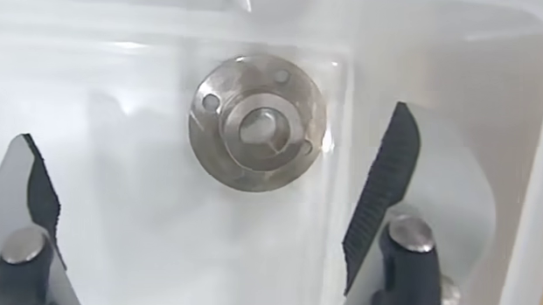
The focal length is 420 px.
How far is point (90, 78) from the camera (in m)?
0.178
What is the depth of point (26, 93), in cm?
17.8
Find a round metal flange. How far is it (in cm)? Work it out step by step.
Position in the image: (257, 113)
Edges: (189, 123), (325, 123)
Span in the image = 325 − 189 = 136 px
Real span ≈ 6.0 cm
Distance from the camera = focal length × real span ÷ span in the image = 420 × 6.0 ÷ 136 = 18.5 cm
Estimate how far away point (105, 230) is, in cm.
18.9
